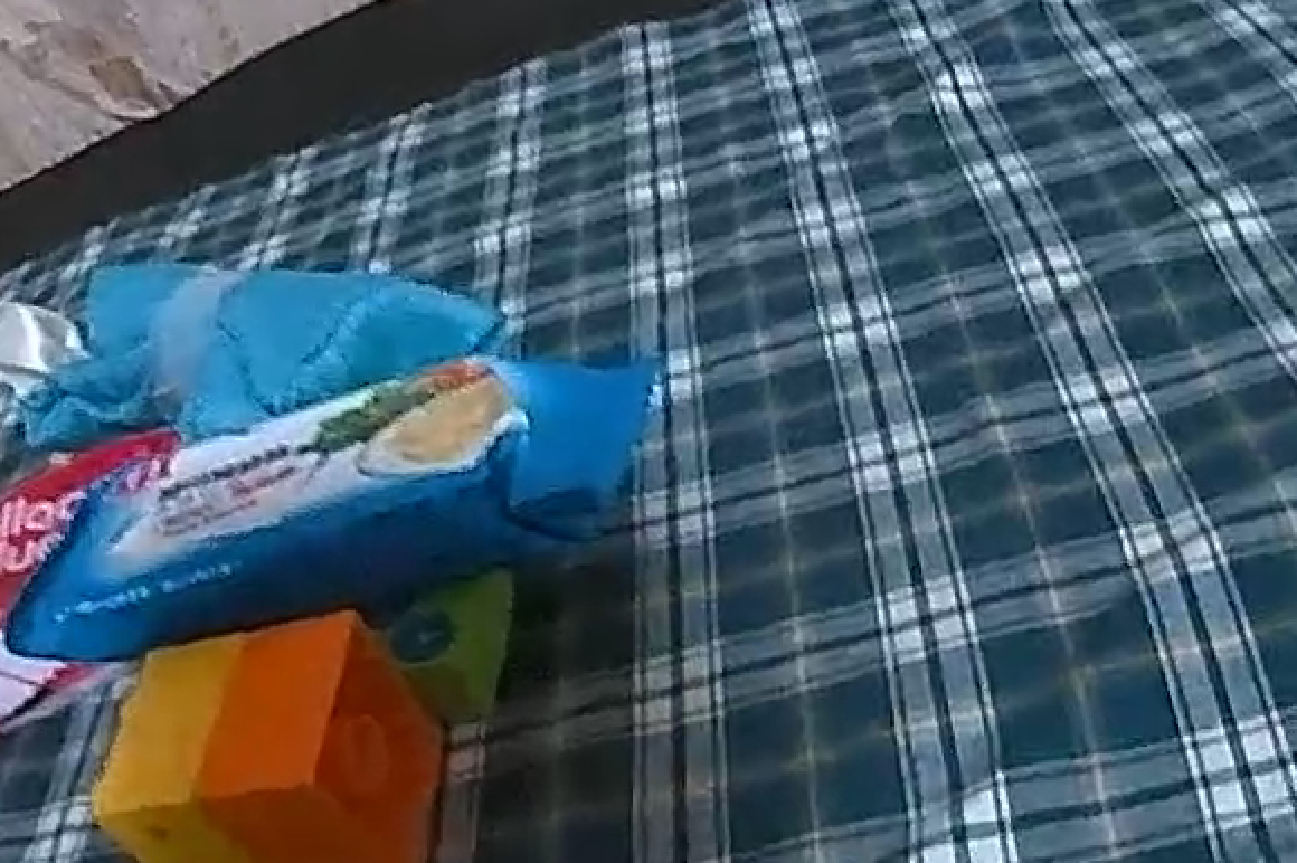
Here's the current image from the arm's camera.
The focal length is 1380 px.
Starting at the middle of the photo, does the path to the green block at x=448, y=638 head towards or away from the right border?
away from
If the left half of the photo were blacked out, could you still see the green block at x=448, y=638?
no
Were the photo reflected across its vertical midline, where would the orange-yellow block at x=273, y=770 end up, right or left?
right
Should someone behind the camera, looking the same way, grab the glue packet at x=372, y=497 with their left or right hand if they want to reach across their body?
right
